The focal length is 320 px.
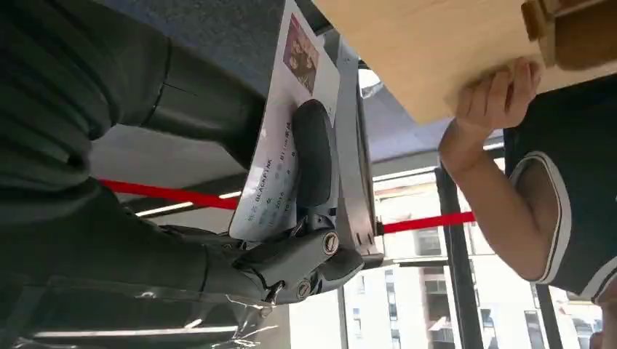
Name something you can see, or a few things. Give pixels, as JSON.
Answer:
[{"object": "white card", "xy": [280, 139]}]

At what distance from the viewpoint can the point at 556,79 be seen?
0.464 meters

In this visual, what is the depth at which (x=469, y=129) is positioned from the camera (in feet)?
1.625

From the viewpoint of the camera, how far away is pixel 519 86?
0.412 meters

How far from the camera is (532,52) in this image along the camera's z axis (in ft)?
1.282
